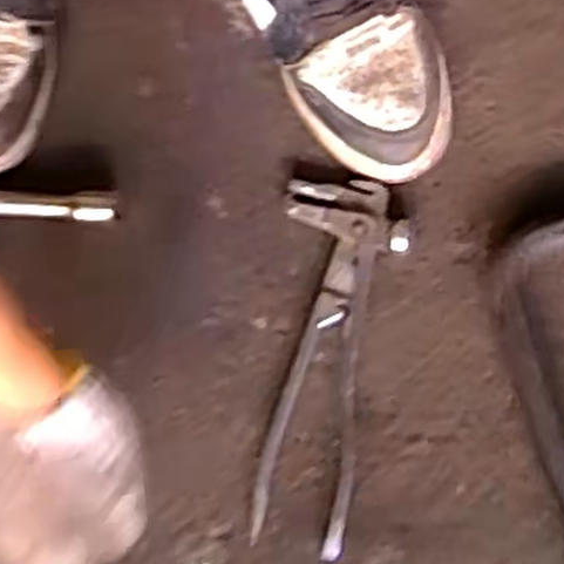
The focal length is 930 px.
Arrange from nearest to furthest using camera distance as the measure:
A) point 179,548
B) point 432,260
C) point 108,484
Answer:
point 108,484 < point 179,548 < point 432,260

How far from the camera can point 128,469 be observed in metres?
0.435

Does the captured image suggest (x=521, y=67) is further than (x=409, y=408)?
Yes

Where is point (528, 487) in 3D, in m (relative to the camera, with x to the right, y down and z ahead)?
(0.145, 0.121, 0.536)

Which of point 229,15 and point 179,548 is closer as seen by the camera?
point 179,548

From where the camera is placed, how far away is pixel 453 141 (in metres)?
0.630

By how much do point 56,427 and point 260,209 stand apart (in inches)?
10.08

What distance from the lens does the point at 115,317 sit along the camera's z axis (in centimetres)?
59.0

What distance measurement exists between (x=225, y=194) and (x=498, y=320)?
7.78 inches

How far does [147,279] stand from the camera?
0.602 m

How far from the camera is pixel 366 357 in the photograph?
1.888 ft

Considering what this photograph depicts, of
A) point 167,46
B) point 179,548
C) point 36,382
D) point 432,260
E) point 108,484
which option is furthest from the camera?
point 167,46

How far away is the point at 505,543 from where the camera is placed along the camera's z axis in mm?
530

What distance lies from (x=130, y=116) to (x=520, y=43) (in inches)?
10.80

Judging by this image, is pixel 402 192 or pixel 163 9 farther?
pixel 163 9

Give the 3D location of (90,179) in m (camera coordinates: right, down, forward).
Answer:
(-0.127, -0.067, 0.633)

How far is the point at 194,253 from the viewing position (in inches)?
23.99

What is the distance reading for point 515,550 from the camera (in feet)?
1.730

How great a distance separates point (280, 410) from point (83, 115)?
25.4cm

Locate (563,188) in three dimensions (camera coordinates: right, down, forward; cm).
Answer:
(18.4, -6.1, 60.7)

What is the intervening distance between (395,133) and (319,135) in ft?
0.199

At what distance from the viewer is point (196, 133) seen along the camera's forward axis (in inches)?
25.44

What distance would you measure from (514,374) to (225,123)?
0.258 meters
